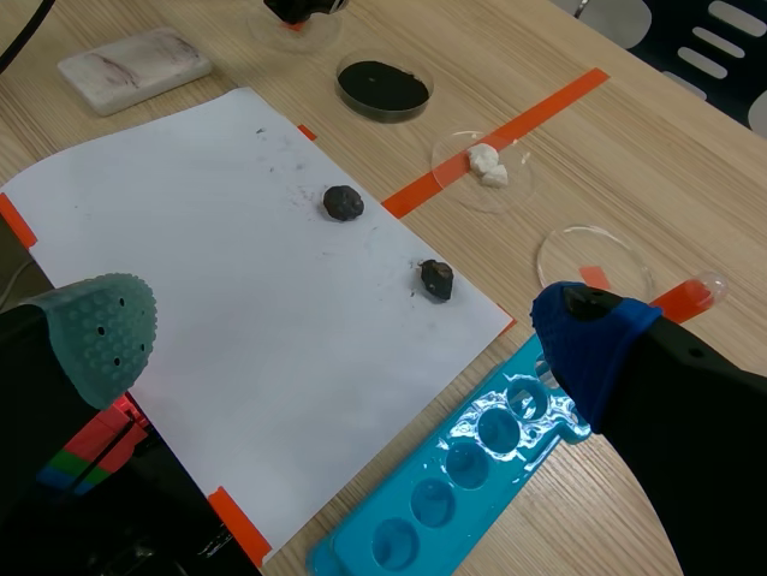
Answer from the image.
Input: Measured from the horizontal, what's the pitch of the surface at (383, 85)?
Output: 1 deg.
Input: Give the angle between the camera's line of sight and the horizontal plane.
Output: 59 deg.
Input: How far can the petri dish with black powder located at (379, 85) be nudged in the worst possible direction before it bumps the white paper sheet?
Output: 2.2 in.
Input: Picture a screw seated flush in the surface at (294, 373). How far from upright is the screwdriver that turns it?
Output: 0 deg.
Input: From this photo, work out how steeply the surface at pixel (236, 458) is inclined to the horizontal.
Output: 0 deg.
